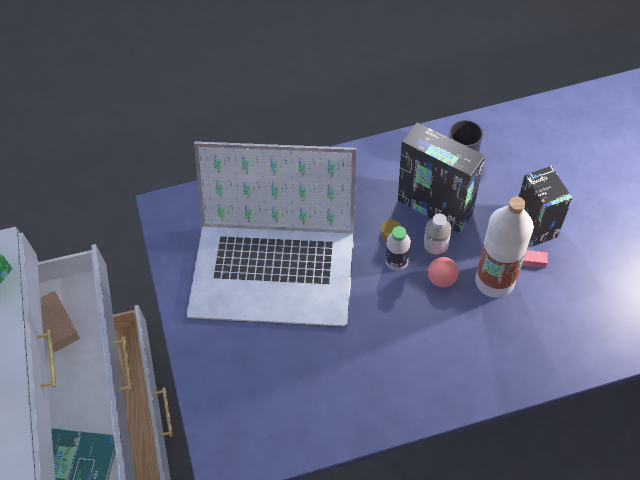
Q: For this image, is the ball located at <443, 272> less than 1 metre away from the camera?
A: no
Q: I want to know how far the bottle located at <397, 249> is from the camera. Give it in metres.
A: 1.85
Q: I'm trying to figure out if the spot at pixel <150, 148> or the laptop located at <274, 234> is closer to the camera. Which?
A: laptop located at <274, 234>
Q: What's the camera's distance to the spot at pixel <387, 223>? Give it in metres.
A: 1.96
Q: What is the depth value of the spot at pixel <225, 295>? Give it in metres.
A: 1.90
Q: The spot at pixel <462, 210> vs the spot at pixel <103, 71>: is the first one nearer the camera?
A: yes
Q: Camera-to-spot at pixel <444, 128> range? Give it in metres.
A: 2.13
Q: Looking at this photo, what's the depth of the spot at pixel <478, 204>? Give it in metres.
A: 2.01
